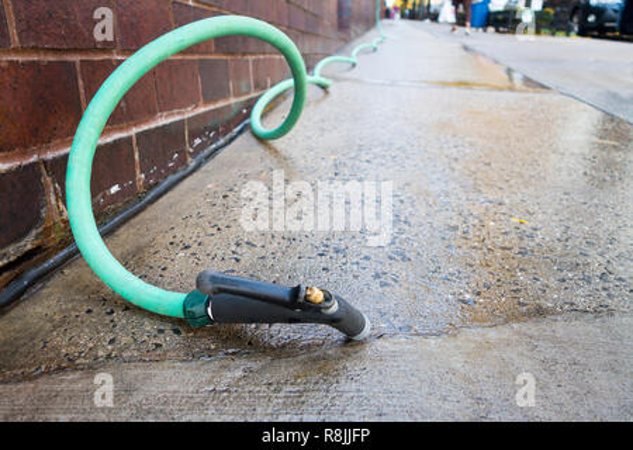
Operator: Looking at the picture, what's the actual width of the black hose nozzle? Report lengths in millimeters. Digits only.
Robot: 38
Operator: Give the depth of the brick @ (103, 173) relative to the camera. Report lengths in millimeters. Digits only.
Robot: 738
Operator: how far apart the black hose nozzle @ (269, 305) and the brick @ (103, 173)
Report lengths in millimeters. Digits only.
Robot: 351
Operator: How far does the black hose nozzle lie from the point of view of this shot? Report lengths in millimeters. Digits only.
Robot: 534
